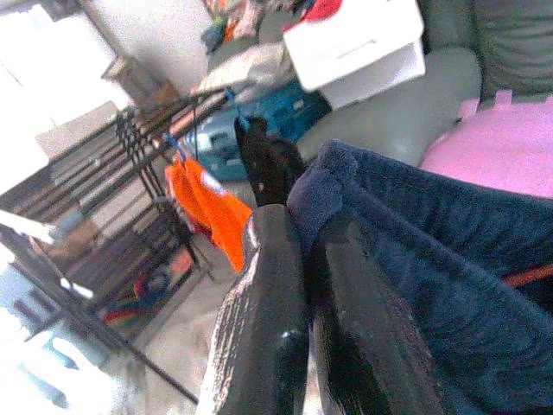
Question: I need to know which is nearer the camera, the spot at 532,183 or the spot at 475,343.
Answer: The spot at 475,343

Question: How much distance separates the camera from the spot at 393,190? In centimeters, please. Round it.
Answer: 11 cm

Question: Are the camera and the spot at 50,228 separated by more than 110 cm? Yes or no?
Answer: No

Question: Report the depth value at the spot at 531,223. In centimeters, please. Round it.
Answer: 11 cm

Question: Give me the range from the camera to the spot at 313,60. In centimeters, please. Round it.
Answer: 107 cm

